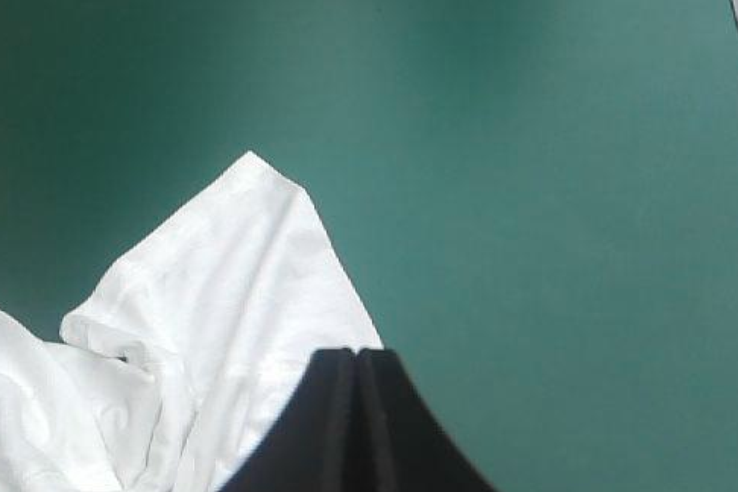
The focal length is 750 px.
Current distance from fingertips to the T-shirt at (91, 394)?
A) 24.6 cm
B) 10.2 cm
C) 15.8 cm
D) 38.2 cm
D
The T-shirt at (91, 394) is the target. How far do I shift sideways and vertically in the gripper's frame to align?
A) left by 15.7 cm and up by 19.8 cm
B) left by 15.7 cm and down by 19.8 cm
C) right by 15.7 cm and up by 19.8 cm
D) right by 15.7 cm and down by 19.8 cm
B
